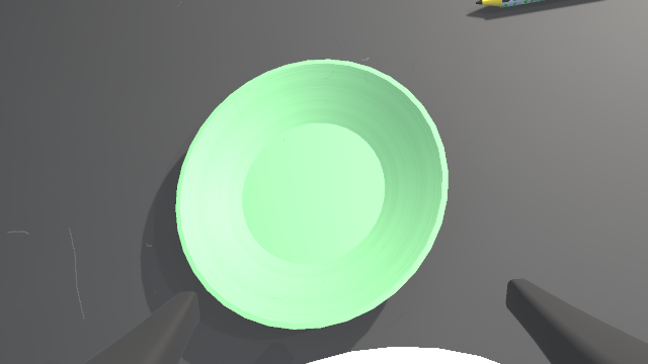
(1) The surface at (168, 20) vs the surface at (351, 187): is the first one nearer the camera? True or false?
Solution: false
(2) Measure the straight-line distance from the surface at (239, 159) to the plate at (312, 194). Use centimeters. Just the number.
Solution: 5.8
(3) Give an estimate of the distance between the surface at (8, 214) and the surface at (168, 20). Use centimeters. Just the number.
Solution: 20.2
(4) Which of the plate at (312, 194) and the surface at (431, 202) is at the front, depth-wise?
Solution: surface at (431, 202)
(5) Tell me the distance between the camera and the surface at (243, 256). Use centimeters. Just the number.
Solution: 25.3
